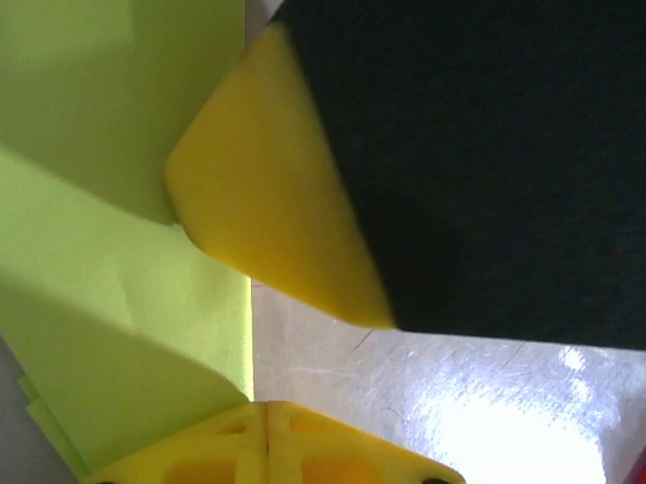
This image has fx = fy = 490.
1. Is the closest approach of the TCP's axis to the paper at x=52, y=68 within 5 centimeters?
No.
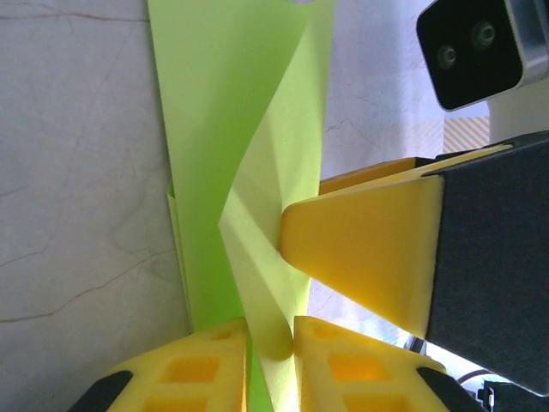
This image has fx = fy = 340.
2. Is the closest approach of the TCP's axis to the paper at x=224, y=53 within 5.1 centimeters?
No.
